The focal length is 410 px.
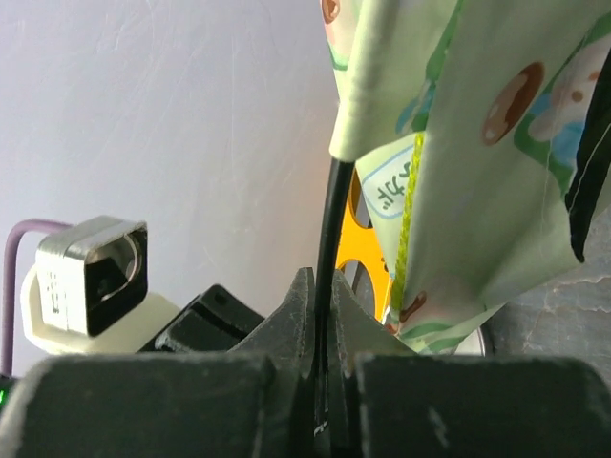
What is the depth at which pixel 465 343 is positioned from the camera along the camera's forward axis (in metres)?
0.387

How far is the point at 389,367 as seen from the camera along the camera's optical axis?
3.3 cm

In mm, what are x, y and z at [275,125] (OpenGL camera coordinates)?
(-41, 144, -575)

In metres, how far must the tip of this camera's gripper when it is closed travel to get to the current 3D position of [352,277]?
0.462

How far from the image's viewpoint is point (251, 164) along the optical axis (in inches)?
22.81

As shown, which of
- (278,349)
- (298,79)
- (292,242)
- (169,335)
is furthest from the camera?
(292,242)

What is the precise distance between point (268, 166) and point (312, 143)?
0.072m

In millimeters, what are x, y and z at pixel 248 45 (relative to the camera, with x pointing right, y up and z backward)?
(-73, 239, -537)

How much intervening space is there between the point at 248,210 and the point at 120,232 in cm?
41.2

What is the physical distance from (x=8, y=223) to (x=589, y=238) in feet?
1.988

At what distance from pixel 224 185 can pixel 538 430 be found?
1.857 feet

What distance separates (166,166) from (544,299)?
0.458m

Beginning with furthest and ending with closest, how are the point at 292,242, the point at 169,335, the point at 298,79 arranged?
1. the point at 292,242
2. the point at 298,79
3. the point at 169,335

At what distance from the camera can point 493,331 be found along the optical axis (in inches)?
14.38

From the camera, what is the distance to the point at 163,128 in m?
0.533

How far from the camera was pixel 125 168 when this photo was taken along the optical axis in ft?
1.744

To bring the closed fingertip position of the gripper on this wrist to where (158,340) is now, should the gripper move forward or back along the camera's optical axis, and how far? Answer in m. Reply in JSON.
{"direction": "forward", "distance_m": 0.026}

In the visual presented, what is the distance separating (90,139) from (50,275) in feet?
1.309

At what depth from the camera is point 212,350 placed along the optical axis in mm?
178

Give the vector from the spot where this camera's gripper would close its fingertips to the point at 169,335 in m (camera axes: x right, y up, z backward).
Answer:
(-0.062, -0.026, -0.024)

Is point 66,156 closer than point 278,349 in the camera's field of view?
No

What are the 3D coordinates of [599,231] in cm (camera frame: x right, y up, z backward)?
(21.7, -0.2, -29.0)

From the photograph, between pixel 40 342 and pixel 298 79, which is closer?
pixel 40 342

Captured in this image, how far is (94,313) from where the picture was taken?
0.175 meters

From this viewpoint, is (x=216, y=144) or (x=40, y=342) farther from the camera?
(x=216, y=144)

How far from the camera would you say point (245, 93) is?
55.2 centimetres

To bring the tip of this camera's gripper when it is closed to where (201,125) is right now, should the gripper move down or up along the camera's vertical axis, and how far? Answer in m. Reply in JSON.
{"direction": "up", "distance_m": 0.154}
